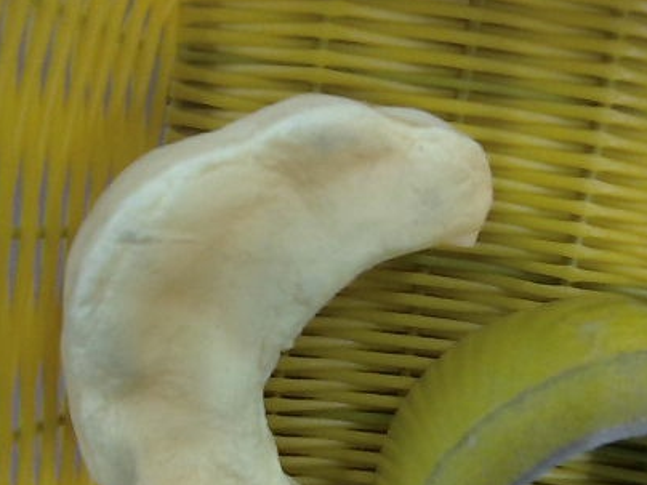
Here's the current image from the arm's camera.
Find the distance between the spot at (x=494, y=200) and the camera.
20.2 cm
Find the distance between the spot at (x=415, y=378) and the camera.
20.7 cm
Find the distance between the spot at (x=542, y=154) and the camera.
20.0 cm
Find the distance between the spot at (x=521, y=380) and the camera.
16.1 cm
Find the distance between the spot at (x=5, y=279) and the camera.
18.8 cm
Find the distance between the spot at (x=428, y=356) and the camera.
20.8 cm
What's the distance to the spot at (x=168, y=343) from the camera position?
17.4 cm
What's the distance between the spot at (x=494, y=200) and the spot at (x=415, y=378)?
5.4 cm
